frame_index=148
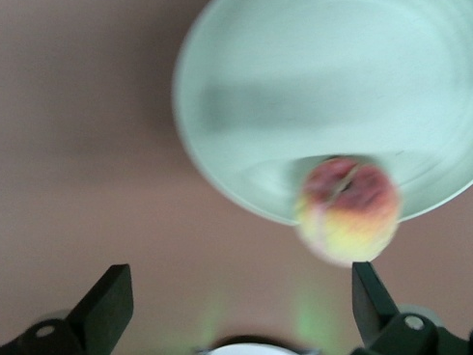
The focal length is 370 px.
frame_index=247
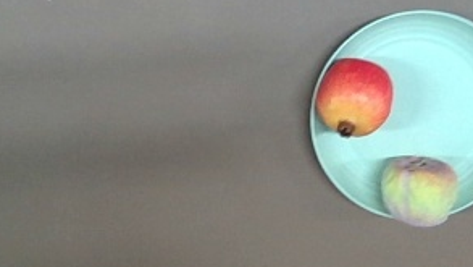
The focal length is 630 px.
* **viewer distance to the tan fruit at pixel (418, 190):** 61.0 cm
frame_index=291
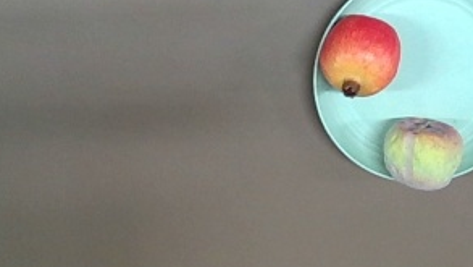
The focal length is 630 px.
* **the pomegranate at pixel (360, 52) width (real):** 7.5 cm
